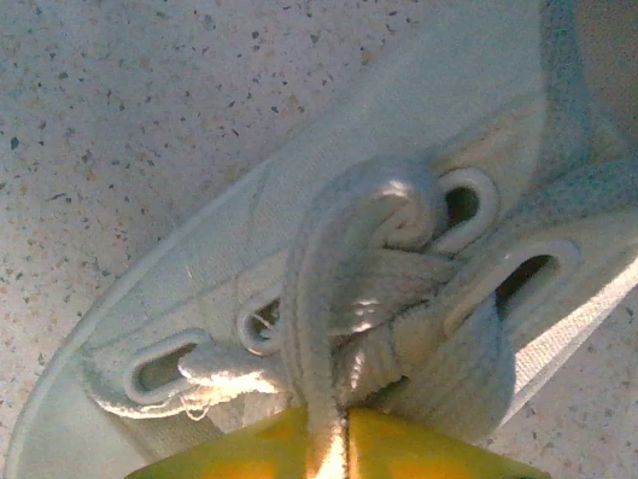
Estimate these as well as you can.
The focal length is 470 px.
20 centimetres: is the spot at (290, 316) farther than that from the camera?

No.

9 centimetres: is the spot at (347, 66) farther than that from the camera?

Yes.

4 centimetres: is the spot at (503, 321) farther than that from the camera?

Yes.

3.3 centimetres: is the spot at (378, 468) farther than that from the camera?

Yes.

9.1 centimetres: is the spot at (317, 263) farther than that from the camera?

No.

